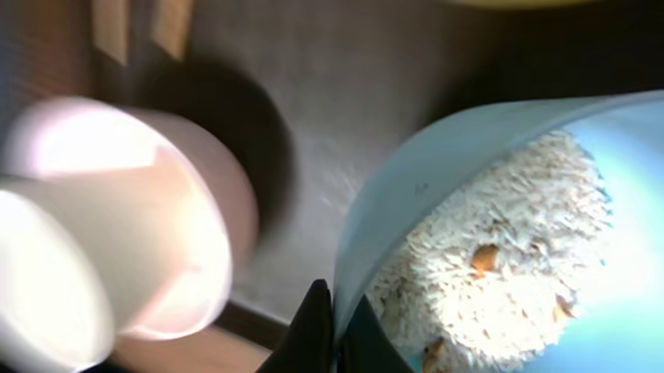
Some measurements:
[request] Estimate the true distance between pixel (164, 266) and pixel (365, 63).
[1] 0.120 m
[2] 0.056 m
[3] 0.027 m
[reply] [1]
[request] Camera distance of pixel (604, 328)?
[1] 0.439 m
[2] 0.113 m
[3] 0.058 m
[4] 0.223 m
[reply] [2]
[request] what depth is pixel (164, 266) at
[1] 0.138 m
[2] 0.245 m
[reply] [1]
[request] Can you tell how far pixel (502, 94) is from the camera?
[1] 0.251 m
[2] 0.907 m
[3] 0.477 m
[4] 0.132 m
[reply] [4]
